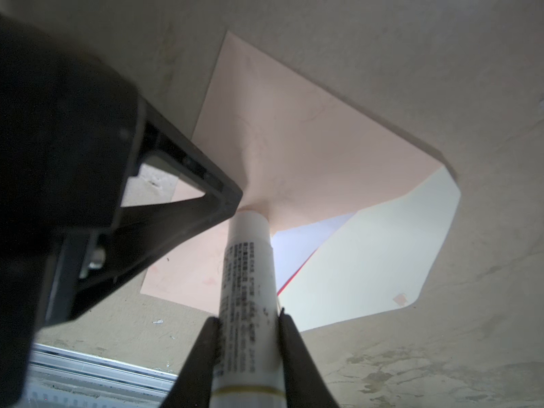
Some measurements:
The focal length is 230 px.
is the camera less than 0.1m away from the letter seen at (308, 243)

No

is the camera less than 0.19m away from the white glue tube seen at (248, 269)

Yes

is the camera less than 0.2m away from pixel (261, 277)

Yes

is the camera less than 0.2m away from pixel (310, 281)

Yes

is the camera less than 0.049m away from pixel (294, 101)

No

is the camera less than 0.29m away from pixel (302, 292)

Yes

